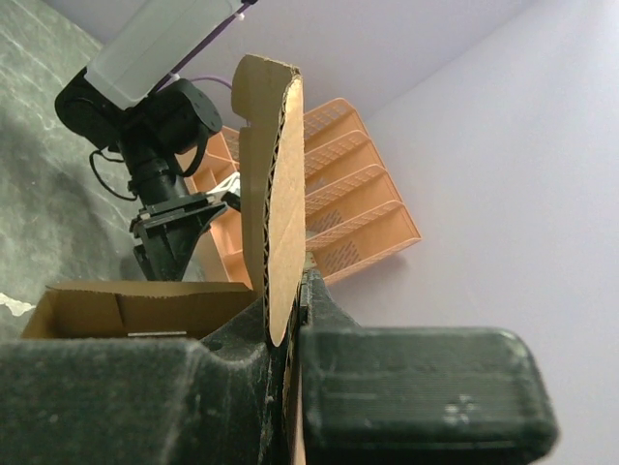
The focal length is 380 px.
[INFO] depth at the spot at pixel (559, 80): 0.736 m
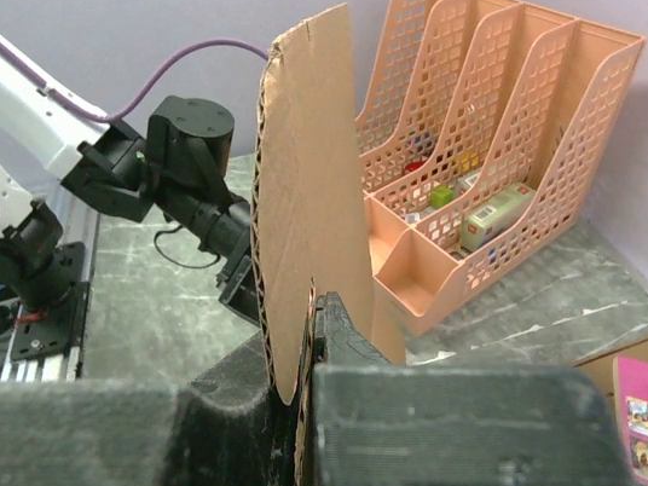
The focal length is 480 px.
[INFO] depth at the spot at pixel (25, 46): 0.712 m
